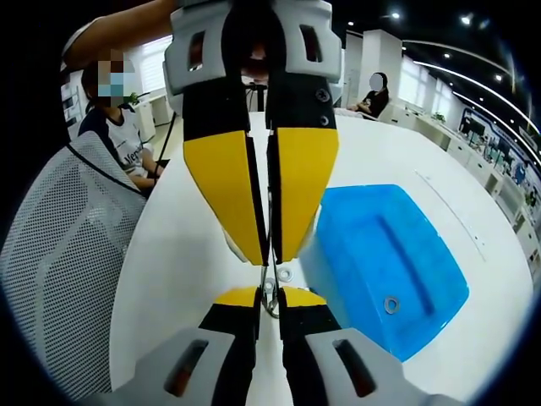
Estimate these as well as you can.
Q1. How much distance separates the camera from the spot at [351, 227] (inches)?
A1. 7.9 in.

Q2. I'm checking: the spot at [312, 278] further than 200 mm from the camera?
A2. Nope.

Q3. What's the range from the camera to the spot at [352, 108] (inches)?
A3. 73.9 in.

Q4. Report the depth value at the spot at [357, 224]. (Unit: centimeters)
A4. 20.4 cm.

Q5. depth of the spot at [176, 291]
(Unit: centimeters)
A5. 13.8 cm.

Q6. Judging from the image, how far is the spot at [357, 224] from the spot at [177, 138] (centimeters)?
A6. 300.0 cm.

